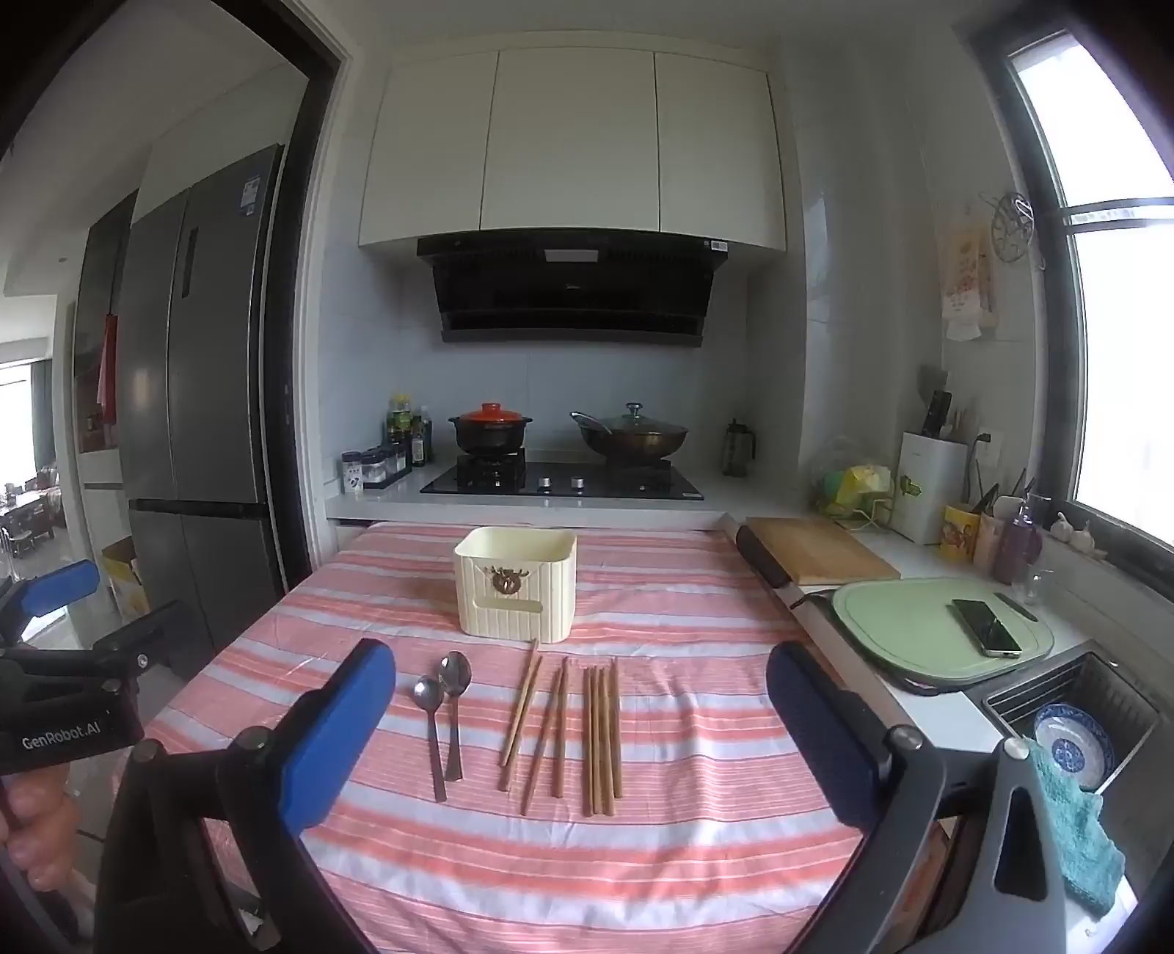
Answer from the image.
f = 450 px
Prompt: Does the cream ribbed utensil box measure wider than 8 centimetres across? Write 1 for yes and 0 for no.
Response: 1

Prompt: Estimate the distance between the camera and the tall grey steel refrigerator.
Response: 96.9 centimetres

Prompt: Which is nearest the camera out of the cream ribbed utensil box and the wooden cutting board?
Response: The cream ribbed utensil box

